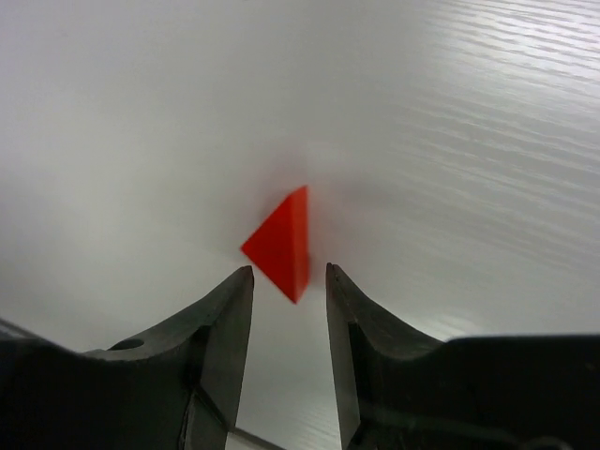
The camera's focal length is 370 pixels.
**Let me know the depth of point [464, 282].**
approximately 0.163 meters

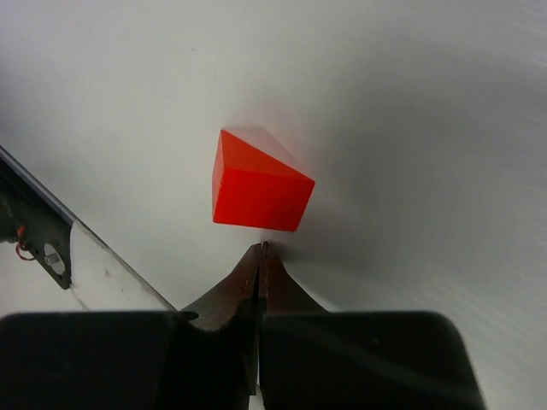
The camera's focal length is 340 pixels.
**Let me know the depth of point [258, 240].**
approximately 0.152 meters

